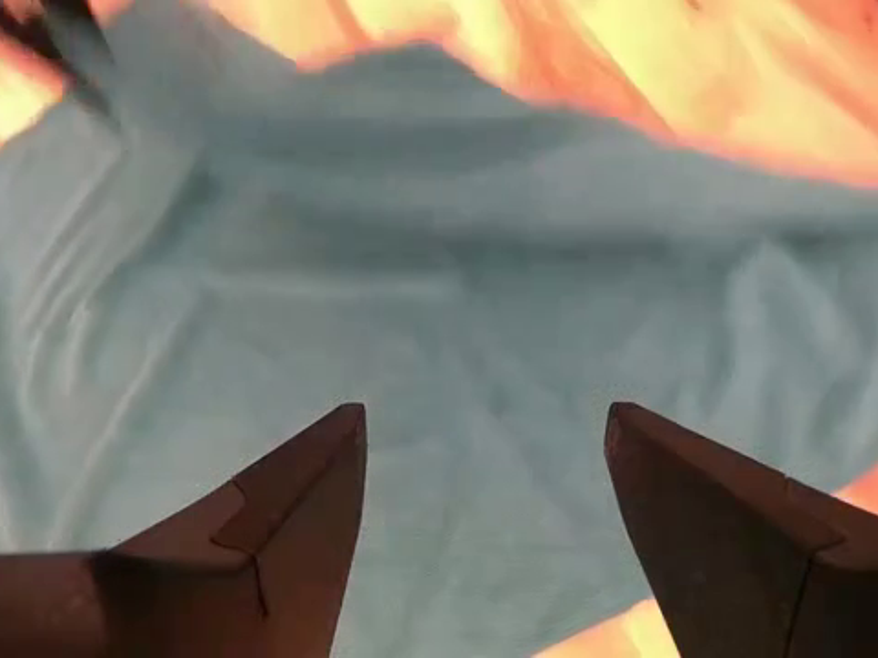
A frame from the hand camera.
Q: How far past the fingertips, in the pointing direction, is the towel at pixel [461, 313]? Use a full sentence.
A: Looking down the gripper's axis, the fingertips are behind the towel at pixel [461, 313] by 17 centimeters.
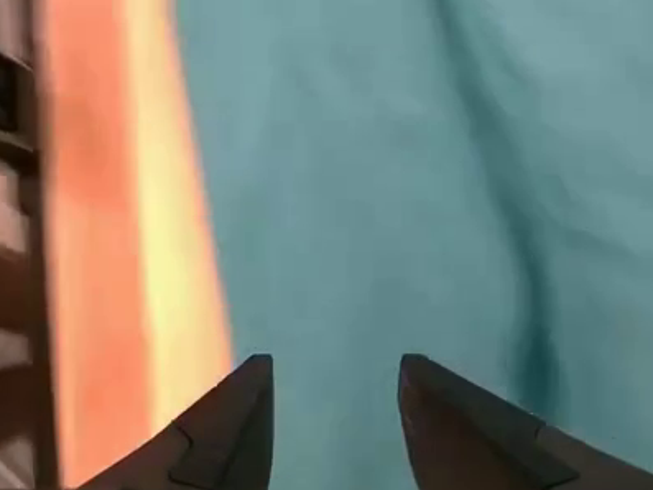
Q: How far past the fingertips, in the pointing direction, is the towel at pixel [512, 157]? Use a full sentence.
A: Looking down the gripper's axis, the fingertips are behind the towel at pixel [512, 157] by 7 centimeters.
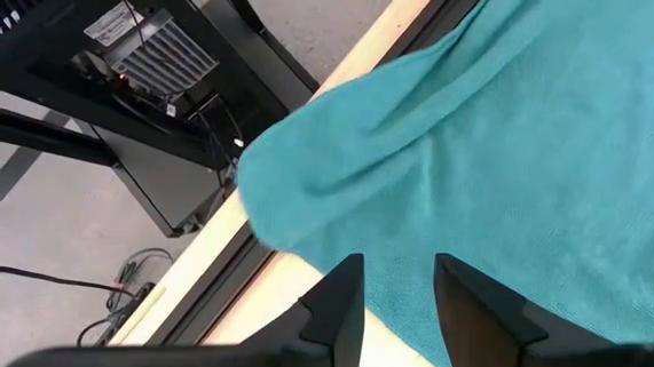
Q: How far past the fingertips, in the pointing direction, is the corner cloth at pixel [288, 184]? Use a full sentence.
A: Looking down the gripper's axis, the fingertips are behind the corner cloth at pixel [288, 184] by 11 centimeters.
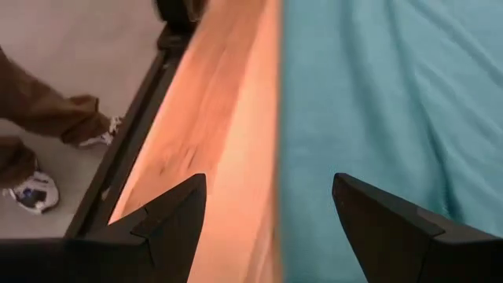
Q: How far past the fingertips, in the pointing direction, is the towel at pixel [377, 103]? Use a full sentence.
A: Looking down the gripper's axis, the fingertips are behind the towel at pixel [377, 103] by 9 centimeters.
